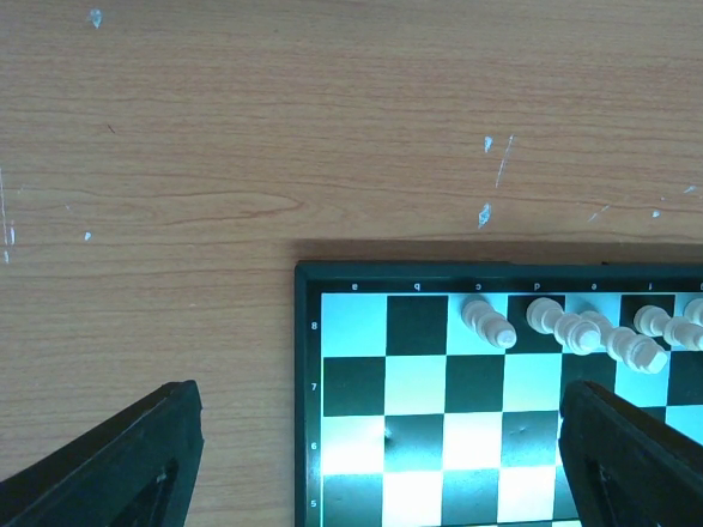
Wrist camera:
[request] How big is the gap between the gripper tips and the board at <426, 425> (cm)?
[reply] 16.3 cm.
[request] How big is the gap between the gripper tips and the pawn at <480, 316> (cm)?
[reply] 13.8 cm.
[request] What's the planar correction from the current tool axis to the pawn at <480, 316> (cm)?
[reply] 4.7 cm to the right / 5.6 cm down.
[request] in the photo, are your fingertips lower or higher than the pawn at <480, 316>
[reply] Lower.
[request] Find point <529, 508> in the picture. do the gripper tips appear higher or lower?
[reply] Higher.
